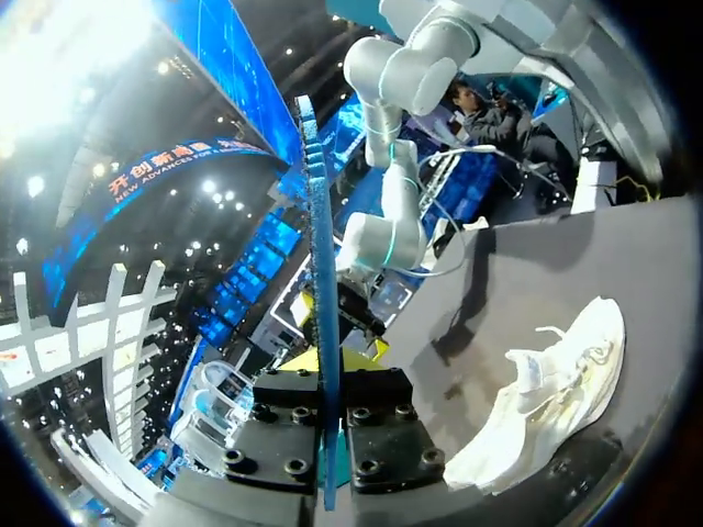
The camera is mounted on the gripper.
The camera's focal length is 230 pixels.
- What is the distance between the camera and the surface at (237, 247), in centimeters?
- 624.3 cm
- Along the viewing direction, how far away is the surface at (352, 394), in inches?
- 2.7 in
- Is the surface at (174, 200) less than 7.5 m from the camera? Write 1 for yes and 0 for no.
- 1
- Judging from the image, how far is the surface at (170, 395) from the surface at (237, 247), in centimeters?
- 554.0 cm
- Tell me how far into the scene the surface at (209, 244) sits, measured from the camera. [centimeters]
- 553.4 cm
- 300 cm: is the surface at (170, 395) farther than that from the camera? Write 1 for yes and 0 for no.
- 1
